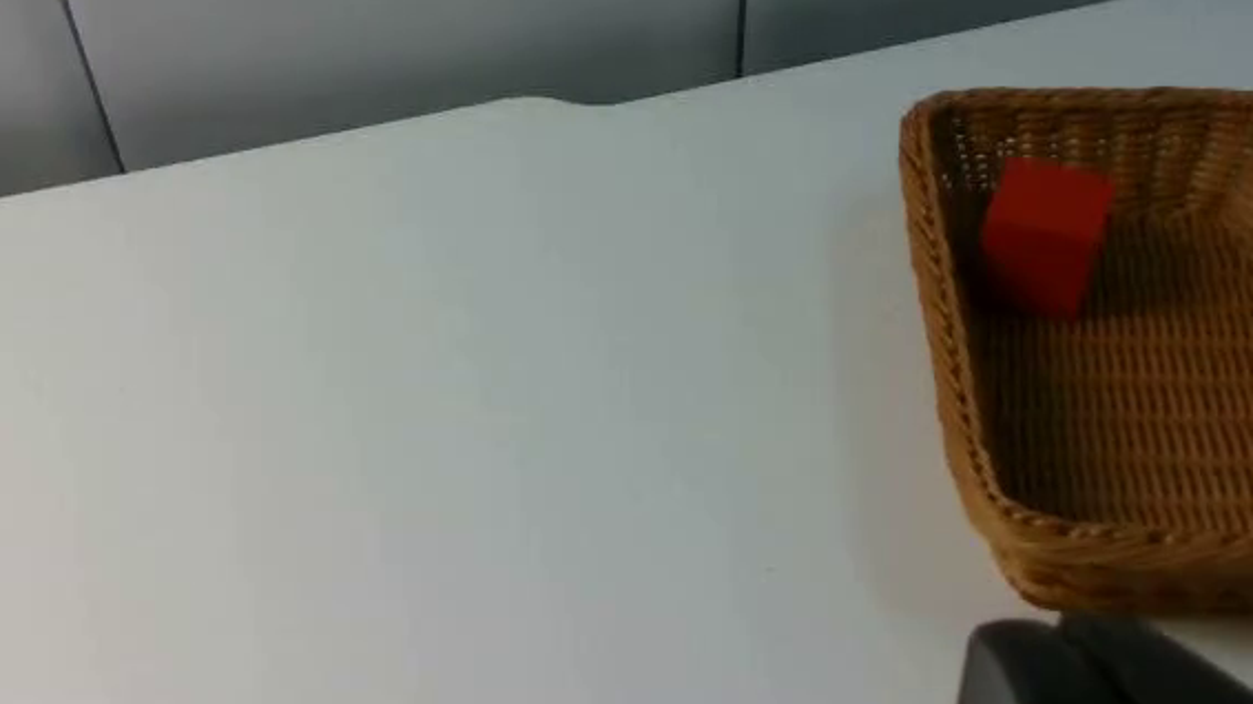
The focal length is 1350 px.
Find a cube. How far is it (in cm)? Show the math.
Pixel: (1046, 235)
Opposite edges: (1020, 309), (1062, 164)
Span in pixels = √((1062 − 1020)² + (309 − 164)²) = 151 px
Physical span ≈ 7.0 cm
Distance = focal length × physical span ÷ span in pixels = 1350 × 7.0 ÷ 151 = 62.6 cm
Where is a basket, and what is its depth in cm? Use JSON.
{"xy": [935, 275], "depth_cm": 59.2}
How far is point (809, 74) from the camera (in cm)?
81.0
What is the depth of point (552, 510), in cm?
58.1
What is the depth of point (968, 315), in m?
0.644
